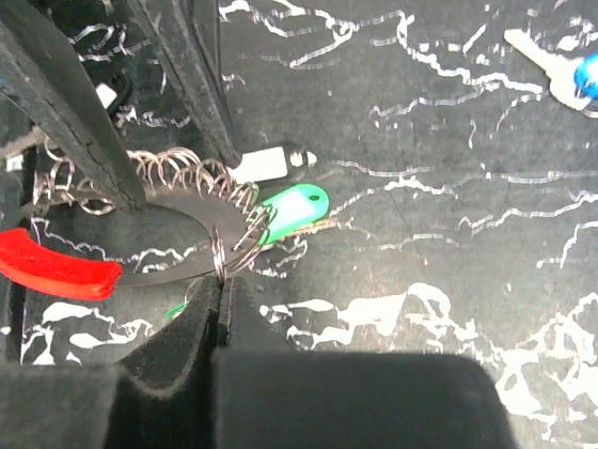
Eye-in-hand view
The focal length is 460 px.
**How long would a straight line from point (x=382, y=340) to point (x=408, y=61) be, in cm?**
14.2 cm

**Estimate the distance between the camera and point (x=232, y=68). Answer in cm.**
That's 25.1 cm.

**In three-dimensional space, how far apart are point (x=232, y=68) and point (x=565, y=325), in cm?**
That's roughly 20.6 cm.

**Length of the straight line joining point (x=393, y=169) and point (x=388, y=341), in cm?**
Looks like 8.4 cm.

**At what distance from the camera does point (x=393, y=169) appear, in cm?**
Its depth is about 23.8 cm.

